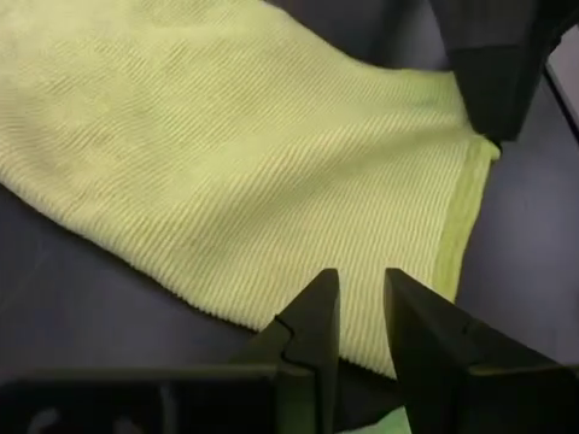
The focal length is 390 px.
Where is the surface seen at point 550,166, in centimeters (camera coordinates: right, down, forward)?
(13.5, -2.6, 18.9)

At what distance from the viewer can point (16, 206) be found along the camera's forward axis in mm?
137

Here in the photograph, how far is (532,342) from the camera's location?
5.44 inches

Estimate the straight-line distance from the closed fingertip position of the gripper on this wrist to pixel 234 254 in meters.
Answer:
0.041

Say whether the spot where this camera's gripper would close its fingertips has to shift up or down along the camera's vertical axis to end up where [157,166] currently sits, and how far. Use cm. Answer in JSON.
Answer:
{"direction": "up", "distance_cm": 3.6}

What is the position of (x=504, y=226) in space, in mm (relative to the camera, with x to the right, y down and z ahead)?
(95, 4, 164)

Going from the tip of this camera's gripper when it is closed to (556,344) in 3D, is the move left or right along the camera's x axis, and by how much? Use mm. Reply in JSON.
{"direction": "right", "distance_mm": 81}

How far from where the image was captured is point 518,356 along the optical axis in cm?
5.7

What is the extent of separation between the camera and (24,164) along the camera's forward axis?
13.1 centimetres

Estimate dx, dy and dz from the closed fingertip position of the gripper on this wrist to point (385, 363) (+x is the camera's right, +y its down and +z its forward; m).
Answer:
(0.010, 0.026, 0.013)

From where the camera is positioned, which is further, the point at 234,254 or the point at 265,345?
the point at 234,254

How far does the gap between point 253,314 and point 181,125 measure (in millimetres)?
68

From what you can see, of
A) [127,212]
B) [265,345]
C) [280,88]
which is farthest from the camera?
[280,88]

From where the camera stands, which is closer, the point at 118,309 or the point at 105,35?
the point at 118,309

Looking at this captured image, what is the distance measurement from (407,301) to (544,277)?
0.359ft

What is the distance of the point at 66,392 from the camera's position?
0.037m

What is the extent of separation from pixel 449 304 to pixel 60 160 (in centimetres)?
12.3

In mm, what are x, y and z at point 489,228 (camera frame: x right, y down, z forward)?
(87, 5, 162)

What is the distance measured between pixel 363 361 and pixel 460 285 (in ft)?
0.175

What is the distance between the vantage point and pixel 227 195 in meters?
0.120

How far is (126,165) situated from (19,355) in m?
0.061

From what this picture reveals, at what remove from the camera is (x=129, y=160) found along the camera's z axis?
13.0cm

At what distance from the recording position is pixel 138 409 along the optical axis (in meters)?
0.037

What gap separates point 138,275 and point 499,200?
0.503 feet

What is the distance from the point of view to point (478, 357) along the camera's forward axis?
0.057m

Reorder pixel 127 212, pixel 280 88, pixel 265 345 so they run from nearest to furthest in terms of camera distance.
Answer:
pixel 265 345, pixel 127 212, pixel 280 88
